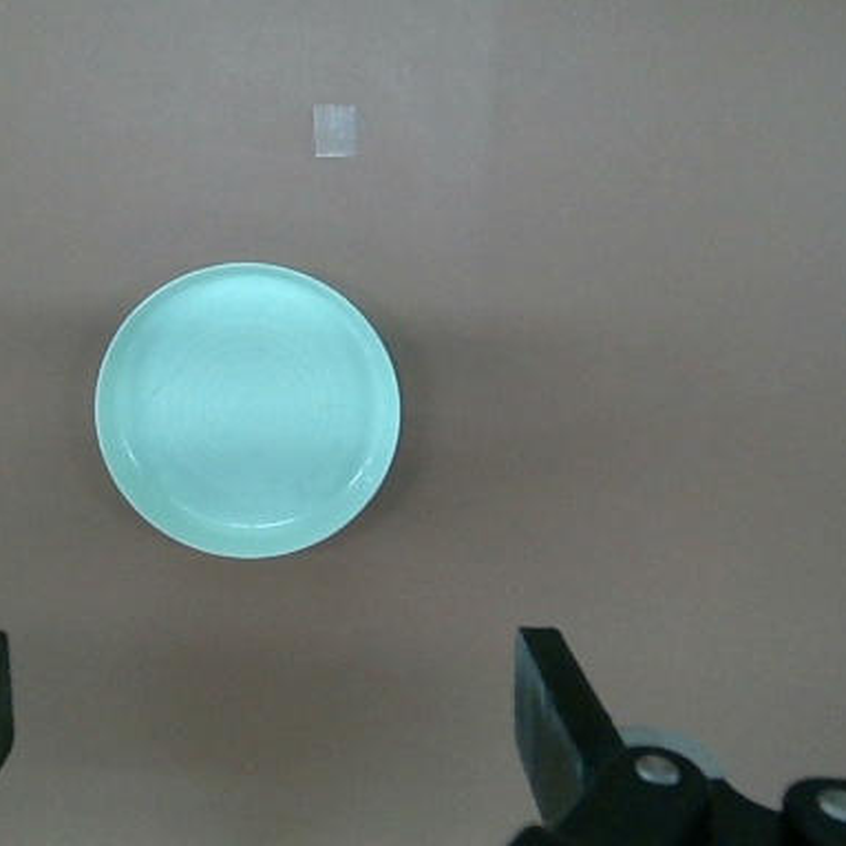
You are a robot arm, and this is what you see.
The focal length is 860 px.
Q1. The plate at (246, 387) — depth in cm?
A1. Around 52.9 centimetres.

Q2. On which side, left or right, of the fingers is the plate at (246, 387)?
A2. From what I can see, left.

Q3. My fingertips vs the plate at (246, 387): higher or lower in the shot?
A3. In the shot, the fingertips appear lower than the plate at (246, 387).

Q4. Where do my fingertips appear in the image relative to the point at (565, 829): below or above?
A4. The fingertips appear above the point at (565, 829) in the image.

